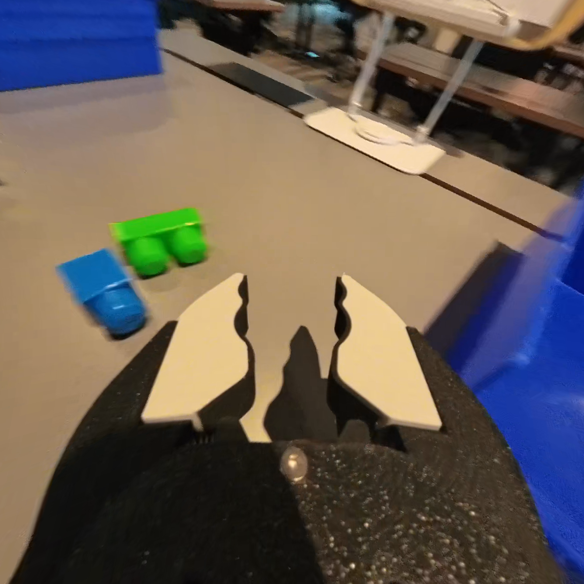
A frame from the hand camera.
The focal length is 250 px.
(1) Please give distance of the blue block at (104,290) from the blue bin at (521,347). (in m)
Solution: about 0.22 meters
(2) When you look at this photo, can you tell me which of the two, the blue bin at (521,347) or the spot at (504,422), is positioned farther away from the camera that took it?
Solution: the spot at (504,422)
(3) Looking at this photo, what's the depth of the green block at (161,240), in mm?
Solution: about 202 millimeters
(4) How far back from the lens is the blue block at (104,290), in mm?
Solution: about 158 millimeters
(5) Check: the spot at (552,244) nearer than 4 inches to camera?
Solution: no
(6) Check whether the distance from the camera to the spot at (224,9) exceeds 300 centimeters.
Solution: no
